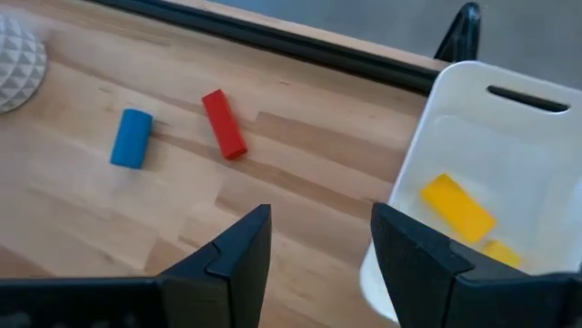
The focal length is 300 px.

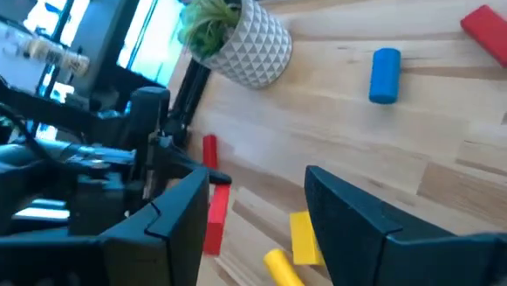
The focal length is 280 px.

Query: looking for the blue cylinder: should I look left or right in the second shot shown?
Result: right
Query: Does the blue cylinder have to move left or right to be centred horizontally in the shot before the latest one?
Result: right
